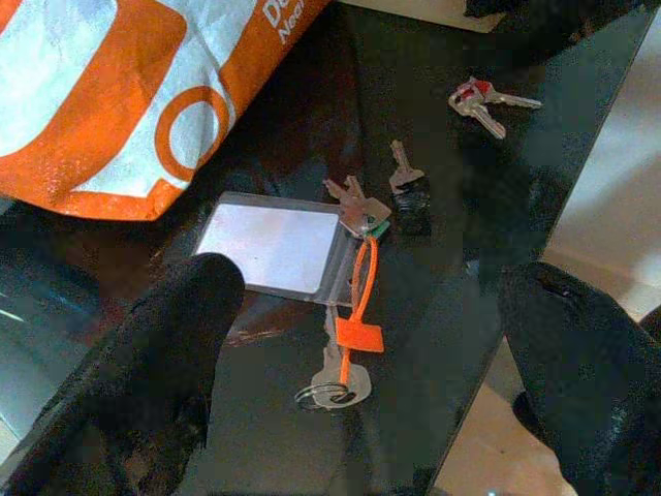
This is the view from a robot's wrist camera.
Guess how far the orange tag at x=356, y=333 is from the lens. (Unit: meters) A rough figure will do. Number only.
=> 0.20
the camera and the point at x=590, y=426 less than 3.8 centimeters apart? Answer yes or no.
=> no
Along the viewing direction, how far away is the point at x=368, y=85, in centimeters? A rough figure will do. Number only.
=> 30
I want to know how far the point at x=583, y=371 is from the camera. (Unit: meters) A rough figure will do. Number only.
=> 0.07
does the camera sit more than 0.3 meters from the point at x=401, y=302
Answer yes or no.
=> no
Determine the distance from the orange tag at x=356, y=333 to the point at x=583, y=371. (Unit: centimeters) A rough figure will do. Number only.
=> 14
